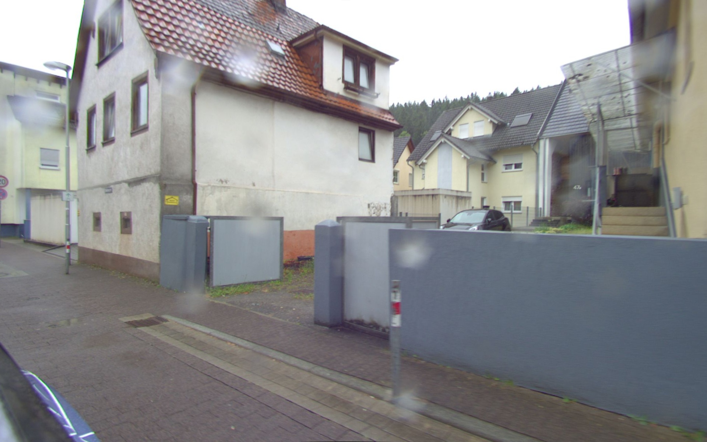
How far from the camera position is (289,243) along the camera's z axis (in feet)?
34.6

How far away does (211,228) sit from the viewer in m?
7.77

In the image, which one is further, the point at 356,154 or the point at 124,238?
the point at 356,154

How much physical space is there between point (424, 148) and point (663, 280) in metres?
31.4

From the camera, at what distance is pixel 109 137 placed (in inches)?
430

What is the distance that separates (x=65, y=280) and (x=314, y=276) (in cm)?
627

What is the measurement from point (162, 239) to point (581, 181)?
25081mm

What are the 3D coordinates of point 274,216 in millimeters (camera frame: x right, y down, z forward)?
(-2081, -89, 10323)

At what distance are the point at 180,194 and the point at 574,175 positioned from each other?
969 inches

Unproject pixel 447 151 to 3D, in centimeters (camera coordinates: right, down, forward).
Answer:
(732, -485, 2707)

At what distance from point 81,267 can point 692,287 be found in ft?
47.3

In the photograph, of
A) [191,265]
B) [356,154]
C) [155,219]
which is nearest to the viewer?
[191,265]

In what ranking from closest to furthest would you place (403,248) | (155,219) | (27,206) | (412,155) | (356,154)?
1. (403,248)
2. (155,219)
3. (356,154)
4. (27,206)
5. (412,155)

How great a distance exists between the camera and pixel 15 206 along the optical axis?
78.9ft

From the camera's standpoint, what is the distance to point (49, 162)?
24.1 metres

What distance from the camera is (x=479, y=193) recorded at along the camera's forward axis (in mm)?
27192

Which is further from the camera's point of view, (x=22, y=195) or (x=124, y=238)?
(x=22, y=195)

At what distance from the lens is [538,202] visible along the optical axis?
82.9 ft

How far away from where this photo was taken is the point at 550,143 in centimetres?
2502

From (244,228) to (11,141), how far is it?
26353 millimetres

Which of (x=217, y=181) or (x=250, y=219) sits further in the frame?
(x=250, y=219)

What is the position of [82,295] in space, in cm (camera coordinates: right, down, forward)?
(-540, 149, 747)

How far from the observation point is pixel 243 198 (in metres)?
9.66
